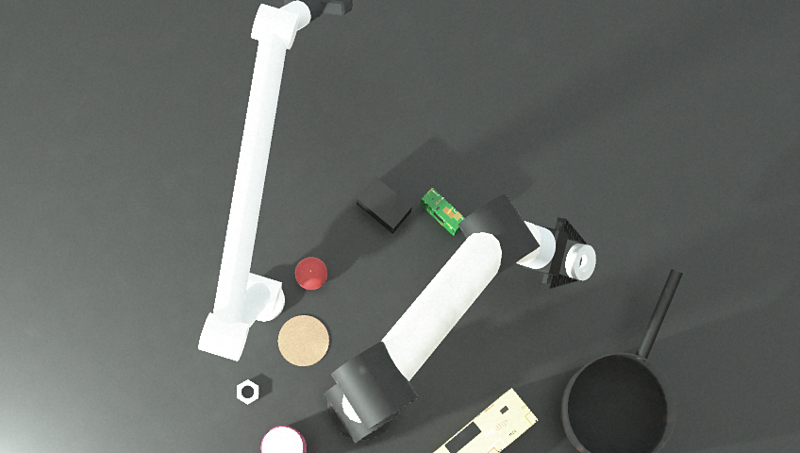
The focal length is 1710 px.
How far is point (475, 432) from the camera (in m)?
3.082
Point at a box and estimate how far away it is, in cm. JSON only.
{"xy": [441, 210], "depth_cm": 313.6}
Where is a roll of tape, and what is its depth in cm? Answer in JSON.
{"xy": [585, 264], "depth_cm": 305.2}
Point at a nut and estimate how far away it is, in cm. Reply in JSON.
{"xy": [241, 387], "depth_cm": 312.7}
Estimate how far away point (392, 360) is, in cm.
266.3
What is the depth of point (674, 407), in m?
3.062
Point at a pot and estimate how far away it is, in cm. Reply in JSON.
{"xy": [623, 396], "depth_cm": 316.0}
